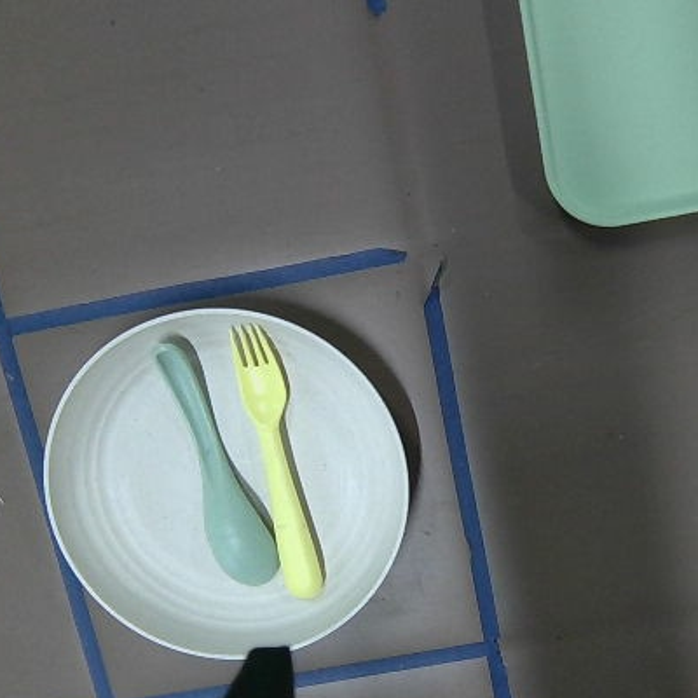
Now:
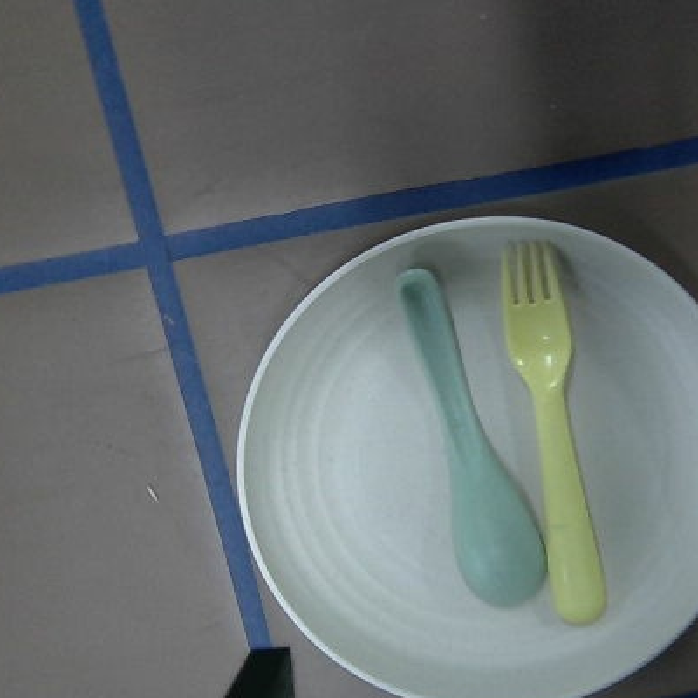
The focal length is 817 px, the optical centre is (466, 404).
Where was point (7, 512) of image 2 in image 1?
out of view
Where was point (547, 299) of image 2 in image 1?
[266, 363]
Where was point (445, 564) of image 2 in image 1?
[213, 555]
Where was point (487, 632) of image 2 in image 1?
[247, 608]
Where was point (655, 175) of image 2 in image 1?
[343, 276]
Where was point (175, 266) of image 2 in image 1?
[14, 339]
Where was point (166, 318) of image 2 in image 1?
[8, 374]
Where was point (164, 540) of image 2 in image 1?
[10, 533]
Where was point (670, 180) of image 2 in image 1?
[354, 280]
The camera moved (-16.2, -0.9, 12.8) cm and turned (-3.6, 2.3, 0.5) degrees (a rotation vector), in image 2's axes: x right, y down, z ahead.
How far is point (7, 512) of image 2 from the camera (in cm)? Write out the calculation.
Same point in image 1: out of view, so can't triangulate
Depth ≈ 34.5 cm
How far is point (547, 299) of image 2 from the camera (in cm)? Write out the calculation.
Same point in image 1: (266, 363)
Lens distortion: small
Corrected for the turn = (266, 363) rotated by (3.6, -2.3, -0.5) degrees = (229, 313)
Shift in x = 229 − 547 = -318 px
Pixels from centre = 229 − 466 = -237 px
Depth = (focal length × move right − pixels from centre × move ahead) / shift = (817 × (-16.2) − (-237) × 12.8) / (-318) = (-13235.4 − (-3033.6)) / (-318) = -10201.8 / (-318) = 32.1 cm
